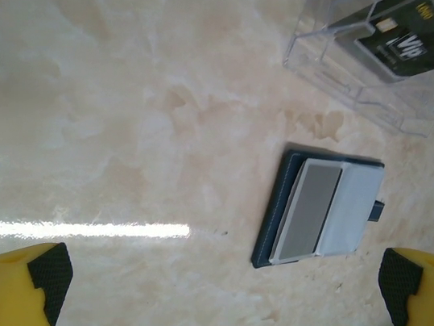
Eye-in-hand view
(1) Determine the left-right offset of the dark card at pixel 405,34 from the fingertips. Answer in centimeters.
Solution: Right by 11.5 cm.
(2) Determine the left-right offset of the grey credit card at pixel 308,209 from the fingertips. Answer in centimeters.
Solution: Right by 7.2 cm.
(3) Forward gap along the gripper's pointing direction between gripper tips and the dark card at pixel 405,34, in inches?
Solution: 5.6 in.
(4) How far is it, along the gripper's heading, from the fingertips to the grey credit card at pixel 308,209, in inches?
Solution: 6.0 in.
